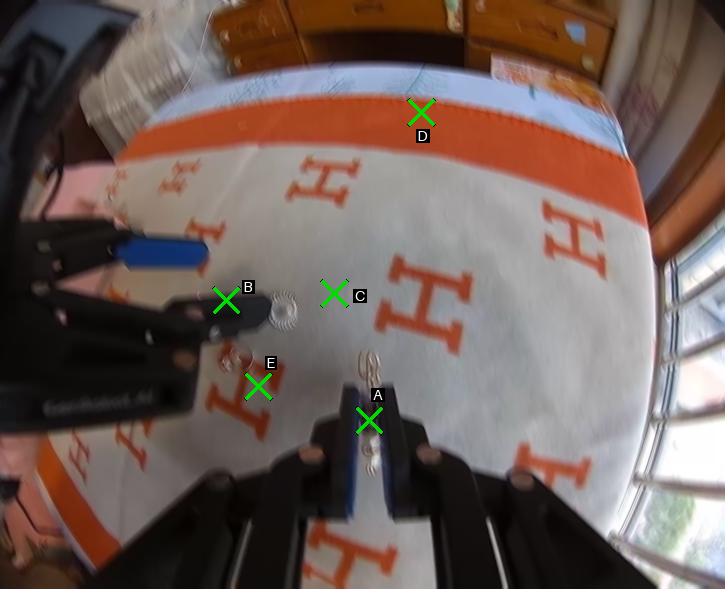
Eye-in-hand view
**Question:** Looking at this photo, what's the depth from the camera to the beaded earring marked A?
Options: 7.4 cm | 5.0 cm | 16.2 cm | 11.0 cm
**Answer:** 11.0 cm

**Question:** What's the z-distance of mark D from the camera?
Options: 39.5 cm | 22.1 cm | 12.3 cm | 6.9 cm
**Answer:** 22.1 cm

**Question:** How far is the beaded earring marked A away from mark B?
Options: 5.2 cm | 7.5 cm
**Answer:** 7.5 cm

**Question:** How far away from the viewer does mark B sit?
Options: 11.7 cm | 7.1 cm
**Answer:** 11.7 cm

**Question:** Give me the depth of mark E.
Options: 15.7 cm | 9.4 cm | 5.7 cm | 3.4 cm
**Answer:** 15.7 cm

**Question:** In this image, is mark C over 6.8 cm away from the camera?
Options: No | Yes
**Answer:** Yes

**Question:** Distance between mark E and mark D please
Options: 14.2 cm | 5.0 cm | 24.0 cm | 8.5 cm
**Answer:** 24.0 cm

